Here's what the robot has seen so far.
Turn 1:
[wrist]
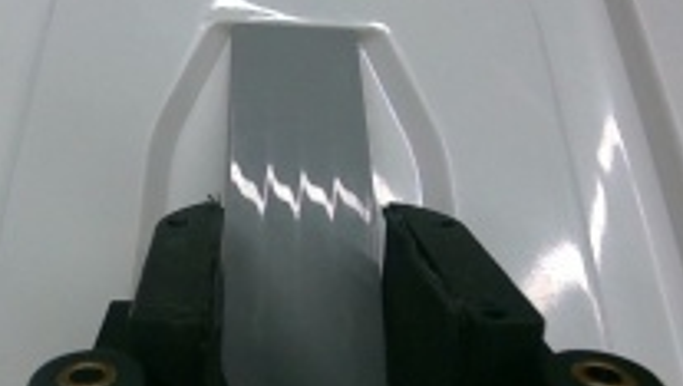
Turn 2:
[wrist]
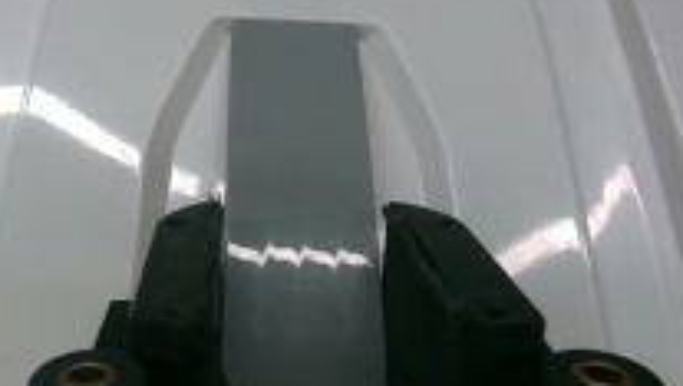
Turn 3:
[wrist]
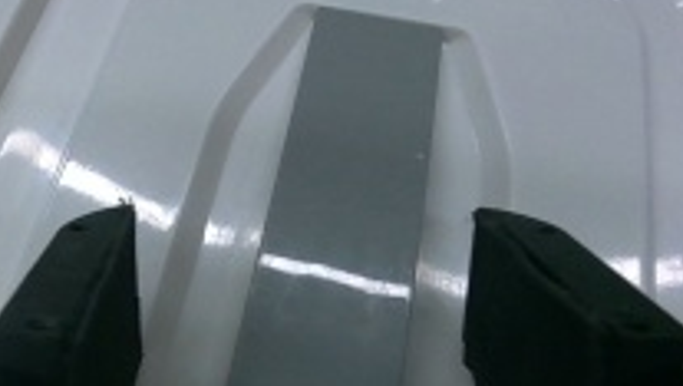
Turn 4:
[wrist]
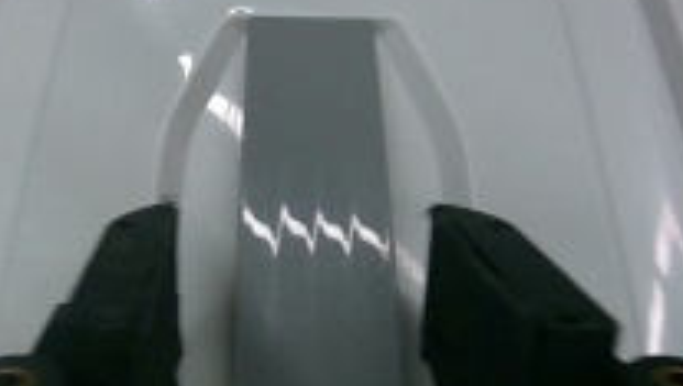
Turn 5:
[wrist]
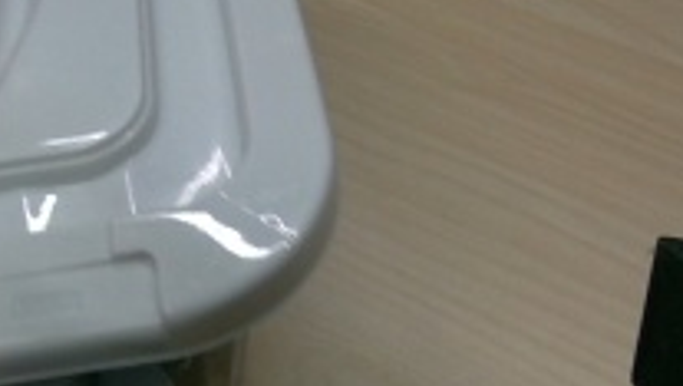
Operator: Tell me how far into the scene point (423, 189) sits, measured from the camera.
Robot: 30.7 cm
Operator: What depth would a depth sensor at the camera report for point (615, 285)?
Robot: 28.7 cm
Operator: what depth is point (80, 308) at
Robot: 12.9 cm
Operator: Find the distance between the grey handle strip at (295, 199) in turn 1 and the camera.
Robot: 13.9 cm
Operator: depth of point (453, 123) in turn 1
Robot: 18.2 cm
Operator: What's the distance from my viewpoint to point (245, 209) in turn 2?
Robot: 13.4 cm
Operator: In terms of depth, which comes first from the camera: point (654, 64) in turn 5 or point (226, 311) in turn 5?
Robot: Point (226, 311) in turn 5
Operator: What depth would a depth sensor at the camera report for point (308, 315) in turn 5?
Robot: 26.8 cm
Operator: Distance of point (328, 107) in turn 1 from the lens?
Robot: 16.3 cm
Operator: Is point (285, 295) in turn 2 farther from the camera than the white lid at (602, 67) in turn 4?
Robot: No
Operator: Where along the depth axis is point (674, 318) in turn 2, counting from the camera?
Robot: 15.2 cm
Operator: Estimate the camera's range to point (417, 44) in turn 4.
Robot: 15.0 cm
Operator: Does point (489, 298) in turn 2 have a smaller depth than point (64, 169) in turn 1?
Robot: Yes
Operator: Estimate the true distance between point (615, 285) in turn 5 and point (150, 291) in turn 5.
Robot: 20.8 cm
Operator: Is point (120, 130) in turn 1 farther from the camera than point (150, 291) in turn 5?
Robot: Yes
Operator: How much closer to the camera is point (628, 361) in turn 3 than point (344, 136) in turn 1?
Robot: 8.5 cm
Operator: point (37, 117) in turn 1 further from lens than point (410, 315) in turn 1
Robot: Yes
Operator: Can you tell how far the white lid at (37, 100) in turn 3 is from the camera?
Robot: 13.1 cm
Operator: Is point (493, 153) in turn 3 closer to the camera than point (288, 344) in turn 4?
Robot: No
